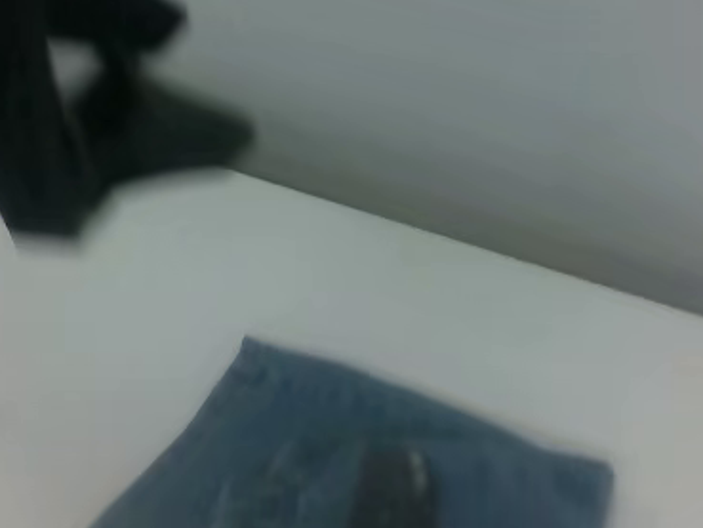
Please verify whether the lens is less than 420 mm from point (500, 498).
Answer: No.
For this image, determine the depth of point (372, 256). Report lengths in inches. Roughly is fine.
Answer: Approximately 34 in.
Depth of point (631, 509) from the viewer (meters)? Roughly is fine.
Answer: Approximately 0.72 m.
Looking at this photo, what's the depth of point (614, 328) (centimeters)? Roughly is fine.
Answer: Approximately 80 cm.
